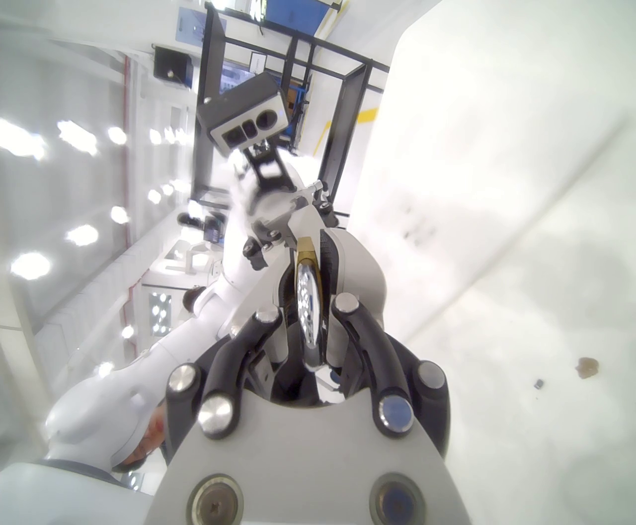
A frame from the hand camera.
Question: Along the camera's depth axis, how much farther is point (161, 134) than point (472, 481) in cm? Return JSON.
Answer: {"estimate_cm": 414.0}

Question: need distance the silver shackle at (306, 298) to point (511, 392)
(in cm) Return JSON.
Answer: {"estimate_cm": 19.9}

Question: Let me know the depth of the silver shackle at (306, 298). (in cm) Return JSON.
Answer: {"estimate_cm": 9.6}

Question: Determine the distance from point (161, 134) to point (441, 435). (in cm) Return JSON.
Answer: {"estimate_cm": 557.3}

